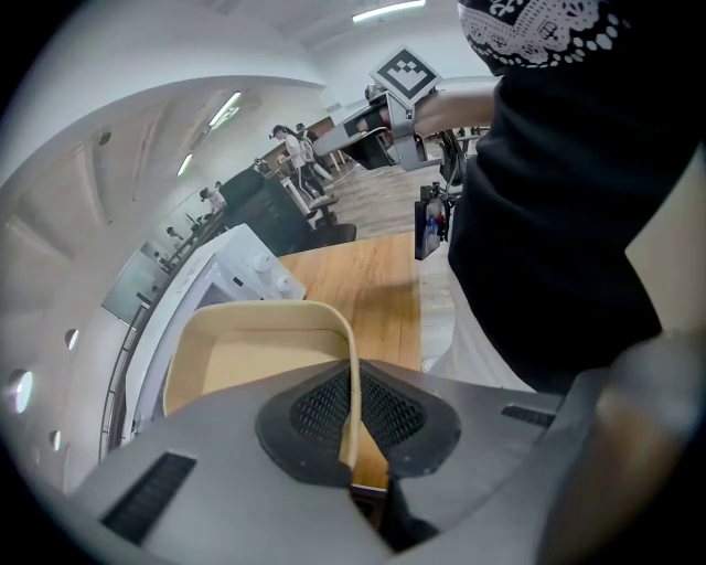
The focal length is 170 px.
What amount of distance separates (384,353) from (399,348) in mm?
30

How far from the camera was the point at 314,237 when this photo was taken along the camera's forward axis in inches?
51.41

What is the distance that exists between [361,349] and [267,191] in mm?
1232

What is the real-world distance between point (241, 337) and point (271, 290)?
206mm

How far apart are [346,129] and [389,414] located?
27.3cm

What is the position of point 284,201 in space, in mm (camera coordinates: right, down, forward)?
(-538, -607, 1184)

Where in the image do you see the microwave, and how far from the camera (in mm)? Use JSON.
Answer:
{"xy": [225, 276], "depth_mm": 272}

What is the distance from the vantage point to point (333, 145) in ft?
0.604

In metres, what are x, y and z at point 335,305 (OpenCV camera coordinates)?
(-0.042, 0.066, 0.407)

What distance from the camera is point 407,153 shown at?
182mm

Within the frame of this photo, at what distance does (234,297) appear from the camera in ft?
0.951

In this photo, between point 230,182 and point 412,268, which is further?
point 230,182

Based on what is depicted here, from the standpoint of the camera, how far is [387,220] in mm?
1881

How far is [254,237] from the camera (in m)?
0.302

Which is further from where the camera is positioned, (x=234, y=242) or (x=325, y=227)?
(x=325, y=227)

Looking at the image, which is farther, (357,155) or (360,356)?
(360,356)

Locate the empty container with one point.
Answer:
[248,359]

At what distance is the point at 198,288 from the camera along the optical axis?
0.717 ft

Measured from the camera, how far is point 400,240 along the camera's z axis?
460mm
